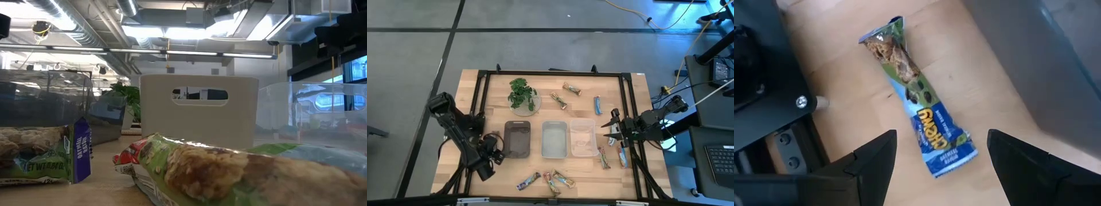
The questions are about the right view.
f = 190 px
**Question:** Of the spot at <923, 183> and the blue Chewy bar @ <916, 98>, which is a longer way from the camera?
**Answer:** The spot at <923, 183> is further away.

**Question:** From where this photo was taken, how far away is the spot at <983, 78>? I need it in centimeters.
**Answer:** Somewhere near 15.3cm.

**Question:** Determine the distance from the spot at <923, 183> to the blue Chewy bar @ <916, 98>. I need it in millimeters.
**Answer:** ~75mm

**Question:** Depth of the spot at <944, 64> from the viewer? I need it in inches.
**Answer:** Its depth is about 6.2in.

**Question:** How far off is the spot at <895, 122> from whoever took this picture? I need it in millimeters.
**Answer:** About 162mm from the camera.

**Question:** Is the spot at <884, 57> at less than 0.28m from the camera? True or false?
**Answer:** True

